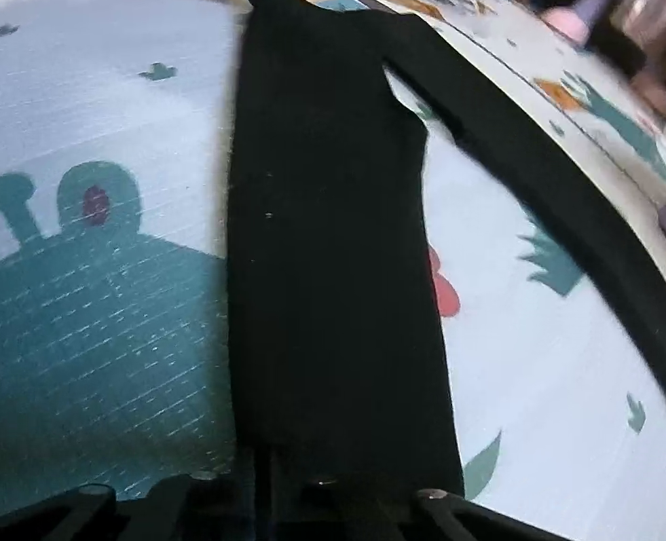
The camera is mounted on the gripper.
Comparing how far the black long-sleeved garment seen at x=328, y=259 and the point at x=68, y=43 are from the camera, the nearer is the black long-sleeved garment seen at x=328, y=259.
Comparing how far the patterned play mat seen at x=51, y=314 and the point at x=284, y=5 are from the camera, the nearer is the patterned play mat seen at x=51, y=314.
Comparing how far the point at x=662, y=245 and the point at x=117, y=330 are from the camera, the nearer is the point at x=117, y=330.
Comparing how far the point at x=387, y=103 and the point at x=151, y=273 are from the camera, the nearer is the point at x=151, y=273.
